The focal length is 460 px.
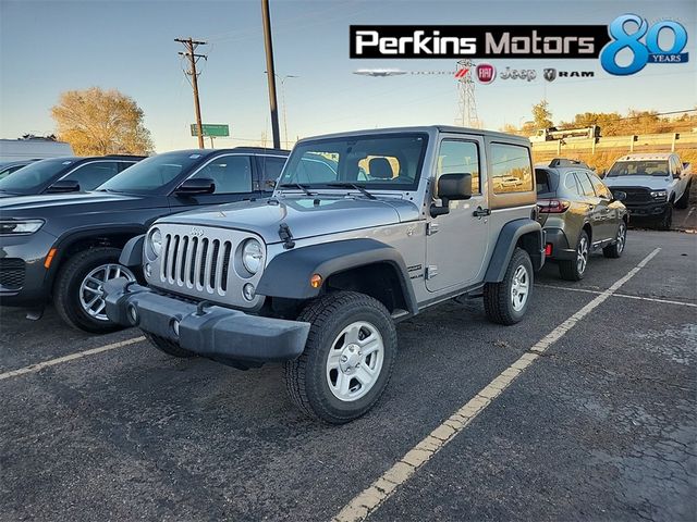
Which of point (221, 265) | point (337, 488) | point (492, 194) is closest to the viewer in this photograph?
point (337, 488)

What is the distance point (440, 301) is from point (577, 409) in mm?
1284

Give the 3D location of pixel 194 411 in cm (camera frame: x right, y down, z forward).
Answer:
(-104, 101, 313)

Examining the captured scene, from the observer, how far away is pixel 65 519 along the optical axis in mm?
2135

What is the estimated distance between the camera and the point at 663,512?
213cm

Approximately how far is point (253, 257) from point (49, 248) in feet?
8.82

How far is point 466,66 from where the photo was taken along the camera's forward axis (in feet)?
159

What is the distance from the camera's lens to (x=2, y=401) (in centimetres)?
330

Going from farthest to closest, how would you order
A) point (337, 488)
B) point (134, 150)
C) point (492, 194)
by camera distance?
point (134, 150) → point (492, 194) → point (337, 488)

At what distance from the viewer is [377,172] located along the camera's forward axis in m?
3.80

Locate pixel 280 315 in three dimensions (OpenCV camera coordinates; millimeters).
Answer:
(-424, 342, 2895)

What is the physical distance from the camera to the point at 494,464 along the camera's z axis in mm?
2498

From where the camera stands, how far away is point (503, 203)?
15.0ft

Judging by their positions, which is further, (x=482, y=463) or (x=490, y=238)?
(x=490, y=238)

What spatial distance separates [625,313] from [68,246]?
594cm

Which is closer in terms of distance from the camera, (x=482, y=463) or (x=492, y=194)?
(x=482, y=463)

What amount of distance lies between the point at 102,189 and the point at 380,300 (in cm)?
378

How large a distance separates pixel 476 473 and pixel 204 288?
1.87 metres

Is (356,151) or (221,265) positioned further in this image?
(356,151)

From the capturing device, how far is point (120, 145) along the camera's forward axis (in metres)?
49.3

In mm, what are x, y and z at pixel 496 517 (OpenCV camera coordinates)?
(673, 1169, 2119)

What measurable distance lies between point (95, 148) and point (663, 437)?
179 feet

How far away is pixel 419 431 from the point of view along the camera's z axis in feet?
9.32
